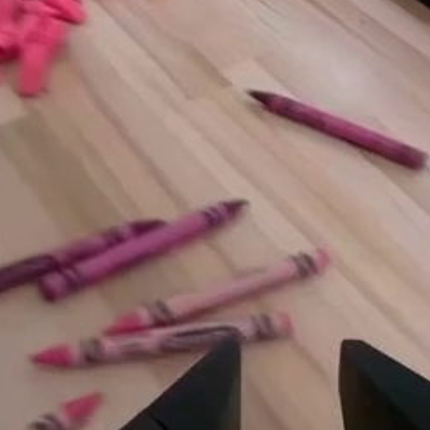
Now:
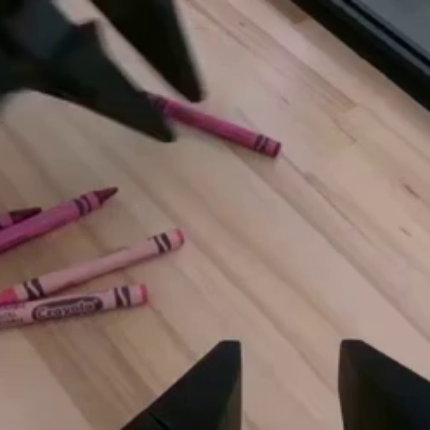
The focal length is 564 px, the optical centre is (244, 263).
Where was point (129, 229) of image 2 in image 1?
[262, 248]
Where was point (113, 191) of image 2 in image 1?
[243, 203]
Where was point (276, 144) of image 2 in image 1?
[420, 156]
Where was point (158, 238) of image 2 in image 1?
[298, 258]
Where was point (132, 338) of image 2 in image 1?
[274, 378]
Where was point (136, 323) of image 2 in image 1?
[278, 359]
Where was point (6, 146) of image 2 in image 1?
[121, 149]
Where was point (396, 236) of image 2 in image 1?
out of view
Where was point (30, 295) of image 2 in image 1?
[155, 321]
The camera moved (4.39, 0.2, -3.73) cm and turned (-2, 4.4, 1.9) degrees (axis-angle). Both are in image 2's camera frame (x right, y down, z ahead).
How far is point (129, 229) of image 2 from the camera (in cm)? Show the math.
Match in image 1: (262, 248)
Lens distortion: small
Without the rotation = (262, 248) rotated by (2, -4.4, -1.9) degrees = (218, 228)
Parallax in x = 218 - 129 = 89 px
Pixels from centre = 218 - 244 = -26 px
Depth = (focal length × move right - pixels from centre × move ahead) / parallax = (564 × 4.39 - (-26) × (-3.73)) / 89 = (2475.96 - 96.98) / 89 = 2378.98 / 89 = 26.7 cm
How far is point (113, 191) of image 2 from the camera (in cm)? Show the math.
Match in image 1: (243, 203)
Lens distortion: small
Without the rotation = (243, 203) rotated by (2, -4.4, -1.9) degrees = (197, 184)
Parallax in x = 197 - 113 = 84 px
Pixels from centre = 197 - 244 = -47 px
Depth = (focal length × move right - pixels from centre × move ahead) / parallax = (564 × 4.39 - (-47) × (-3.73)) / 84 = (2475.96 - 175.31) / 84 = 2300.65 / 84 = 27.4 cm
